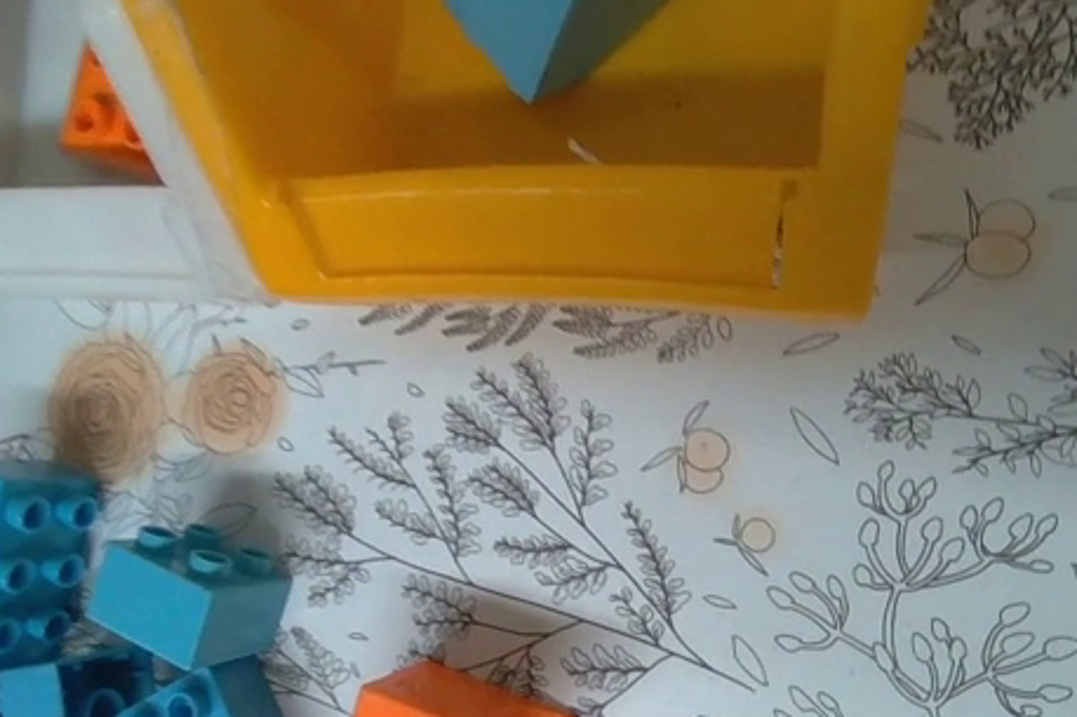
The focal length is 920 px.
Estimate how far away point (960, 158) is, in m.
0.18
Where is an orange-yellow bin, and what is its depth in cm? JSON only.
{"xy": [713, 170], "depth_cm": 14.9}
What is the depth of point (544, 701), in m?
0.20
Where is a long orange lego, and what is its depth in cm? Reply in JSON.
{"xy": [97, 128], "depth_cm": 21.9}
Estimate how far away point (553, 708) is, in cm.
20.2
